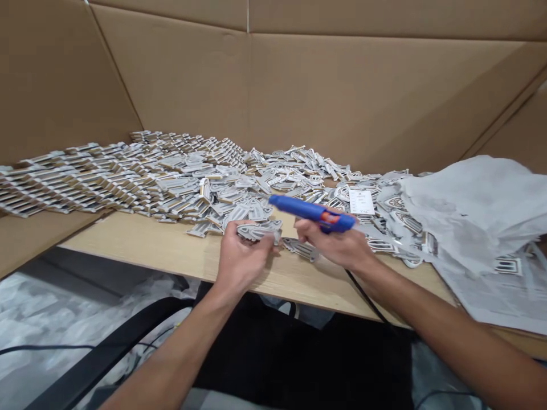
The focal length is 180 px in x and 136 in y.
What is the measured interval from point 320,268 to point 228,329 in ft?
1.03

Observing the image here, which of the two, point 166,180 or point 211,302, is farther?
point 166,180

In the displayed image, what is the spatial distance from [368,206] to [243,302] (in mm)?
422

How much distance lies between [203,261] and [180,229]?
10.4cm

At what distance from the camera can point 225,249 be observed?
25.9 centimetres

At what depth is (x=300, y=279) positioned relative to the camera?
0.28 m

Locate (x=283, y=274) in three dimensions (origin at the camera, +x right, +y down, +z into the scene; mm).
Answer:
(17, 149, 288)

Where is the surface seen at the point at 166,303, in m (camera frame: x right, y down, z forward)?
(-0.215, 0.261, 0.353)

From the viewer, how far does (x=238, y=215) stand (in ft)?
1.14

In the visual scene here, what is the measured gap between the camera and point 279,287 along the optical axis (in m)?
0.27

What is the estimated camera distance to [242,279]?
0.22 m

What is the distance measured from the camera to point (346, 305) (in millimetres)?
256

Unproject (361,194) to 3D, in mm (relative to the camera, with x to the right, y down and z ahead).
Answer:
(208, -32, 434)

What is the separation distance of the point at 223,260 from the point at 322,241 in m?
0.14

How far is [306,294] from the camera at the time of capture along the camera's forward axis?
26.3 cm

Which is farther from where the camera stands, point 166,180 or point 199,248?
point 166,180

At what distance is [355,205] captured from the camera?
41.1 cm

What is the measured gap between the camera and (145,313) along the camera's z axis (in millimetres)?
314

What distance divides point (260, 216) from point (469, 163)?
19.85 inches

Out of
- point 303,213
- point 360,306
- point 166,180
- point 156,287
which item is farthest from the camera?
point 156,287

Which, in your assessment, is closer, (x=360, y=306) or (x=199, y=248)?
(x=360, y=306)

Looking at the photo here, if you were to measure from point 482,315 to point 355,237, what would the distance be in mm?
247

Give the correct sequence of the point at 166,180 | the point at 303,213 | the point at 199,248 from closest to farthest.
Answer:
the point at 303,213, the point at 199,248, the point at 166,180
